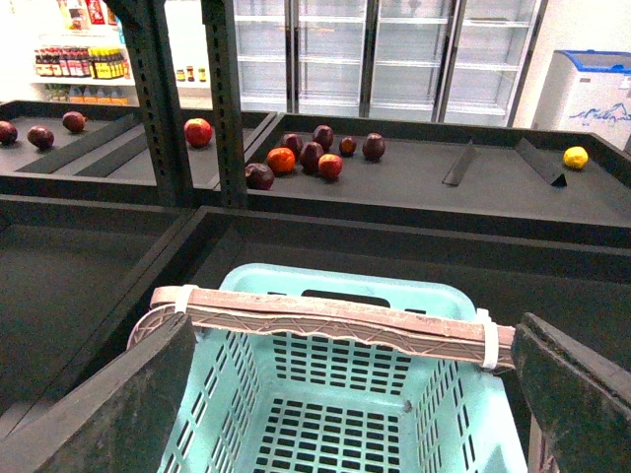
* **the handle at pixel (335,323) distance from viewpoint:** 260mm.
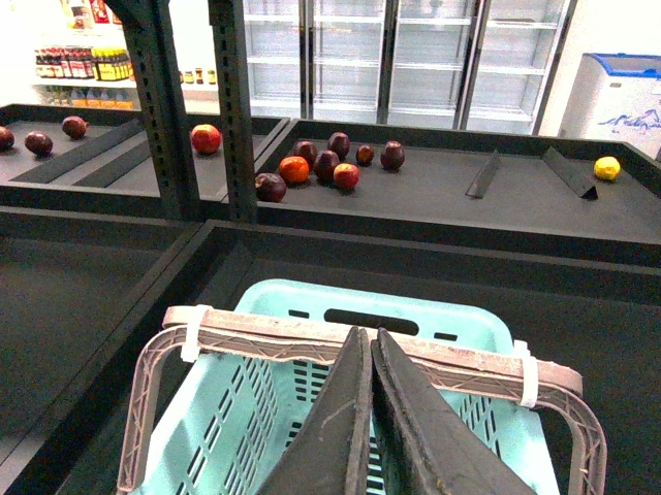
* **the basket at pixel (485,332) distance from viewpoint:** 434mm.
